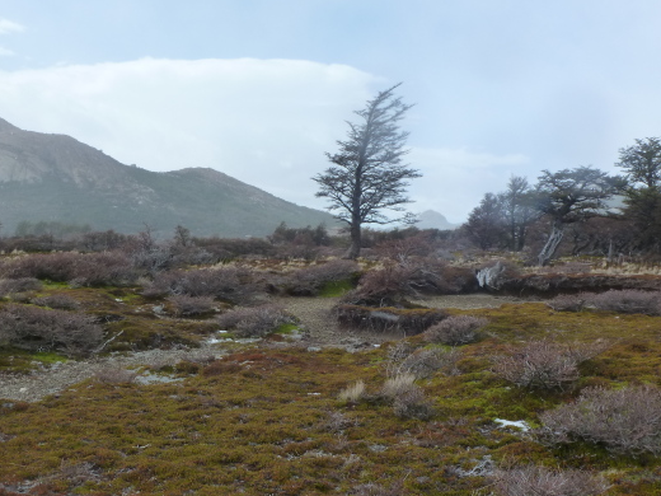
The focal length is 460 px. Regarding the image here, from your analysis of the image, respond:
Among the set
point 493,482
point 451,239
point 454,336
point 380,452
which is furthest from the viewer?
point 451,239

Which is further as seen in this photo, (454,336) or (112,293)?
(112,293)

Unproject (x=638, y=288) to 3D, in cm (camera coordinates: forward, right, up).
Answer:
(1877, 1215, -158)

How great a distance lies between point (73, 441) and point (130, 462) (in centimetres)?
109

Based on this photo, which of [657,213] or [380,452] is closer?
[380,452]

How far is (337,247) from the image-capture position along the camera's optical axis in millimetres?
42654

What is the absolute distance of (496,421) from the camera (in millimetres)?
6218

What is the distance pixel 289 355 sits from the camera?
11023 millimetres

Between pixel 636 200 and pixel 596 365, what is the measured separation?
31.0 meters

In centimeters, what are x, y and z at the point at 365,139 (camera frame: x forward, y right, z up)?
(3043, 228, 722)

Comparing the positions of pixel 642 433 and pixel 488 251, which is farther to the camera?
pixel 488 251

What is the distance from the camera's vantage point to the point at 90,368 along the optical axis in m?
9.76

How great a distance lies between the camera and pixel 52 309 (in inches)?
479

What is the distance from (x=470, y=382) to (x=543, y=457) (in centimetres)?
261

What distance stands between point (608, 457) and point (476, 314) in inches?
369

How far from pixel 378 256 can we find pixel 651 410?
23.6 m

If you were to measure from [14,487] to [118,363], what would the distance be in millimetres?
6099

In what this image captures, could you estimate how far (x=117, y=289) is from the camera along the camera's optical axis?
18311mm

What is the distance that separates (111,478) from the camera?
189 inches

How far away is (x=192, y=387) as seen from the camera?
26.8ft

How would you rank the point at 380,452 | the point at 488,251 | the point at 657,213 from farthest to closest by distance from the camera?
1. the point at 488,251
2. the point at 657,213
3. the point at 380,452

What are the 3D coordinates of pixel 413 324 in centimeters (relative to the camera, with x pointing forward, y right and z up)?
(1460, 260, -242)

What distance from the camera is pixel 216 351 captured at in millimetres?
11847
